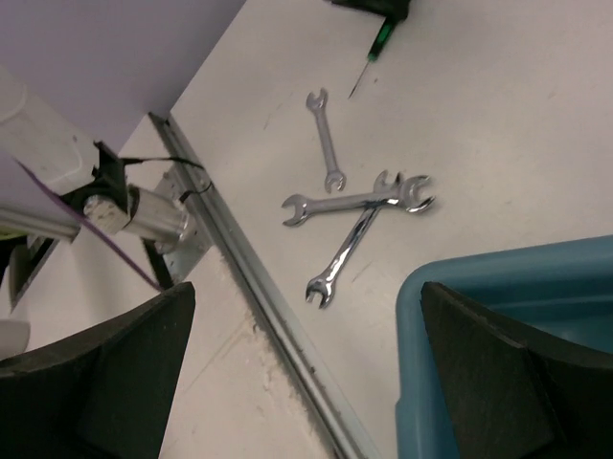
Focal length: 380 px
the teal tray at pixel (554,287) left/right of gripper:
Right
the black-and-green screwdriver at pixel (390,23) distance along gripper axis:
0.378 metres
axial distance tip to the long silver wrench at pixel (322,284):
0.135 metres
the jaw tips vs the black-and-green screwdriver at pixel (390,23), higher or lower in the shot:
Lower
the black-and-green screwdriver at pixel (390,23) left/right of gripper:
Right
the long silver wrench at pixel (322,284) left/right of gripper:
Right
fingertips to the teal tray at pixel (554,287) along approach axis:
0.031 metres
